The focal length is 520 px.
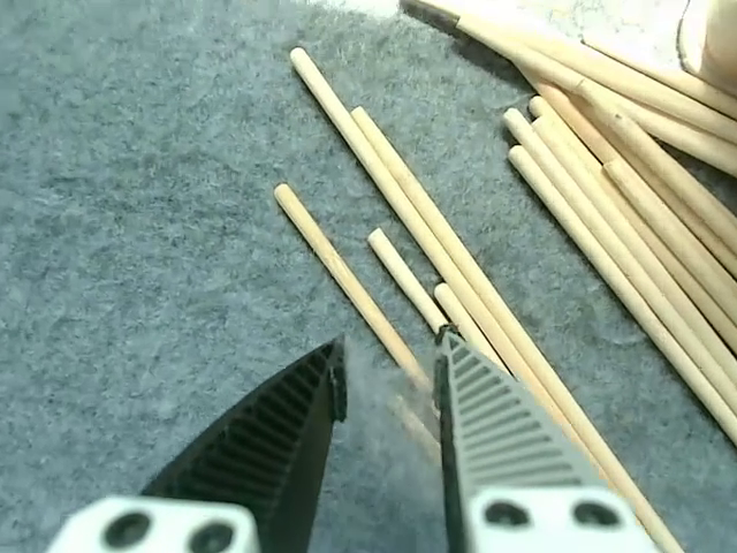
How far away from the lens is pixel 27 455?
0.539 feet

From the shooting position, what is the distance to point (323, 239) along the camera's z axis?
0.16 metres

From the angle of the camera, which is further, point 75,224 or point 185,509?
point 75,224

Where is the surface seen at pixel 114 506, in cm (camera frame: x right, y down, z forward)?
(-3.7, 3.3, 7.6)

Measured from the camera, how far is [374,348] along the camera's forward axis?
168 millimetres

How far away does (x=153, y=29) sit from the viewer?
0.537 feet

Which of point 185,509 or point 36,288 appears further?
point 36,288

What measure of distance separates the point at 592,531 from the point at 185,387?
129mm

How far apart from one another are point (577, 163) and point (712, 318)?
0.07 metres

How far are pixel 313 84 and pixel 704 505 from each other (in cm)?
18.9

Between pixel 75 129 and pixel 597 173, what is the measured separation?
165mm

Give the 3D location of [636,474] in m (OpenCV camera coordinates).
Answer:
(0.089, 0.065, 0.173)

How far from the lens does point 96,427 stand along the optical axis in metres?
0.17

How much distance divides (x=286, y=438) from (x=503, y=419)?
42mm

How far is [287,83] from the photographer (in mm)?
165

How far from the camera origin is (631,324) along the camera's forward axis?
17.2 cm

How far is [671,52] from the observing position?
0.17 metres

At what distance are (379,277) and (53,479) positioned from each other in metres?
0.12

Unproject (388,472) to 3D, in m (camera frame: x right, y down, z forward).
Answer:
(0.006, 0.063, 0.169)

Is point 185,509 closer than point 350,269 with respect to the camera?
Yes

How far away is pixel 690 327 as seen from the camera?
16.9 cm
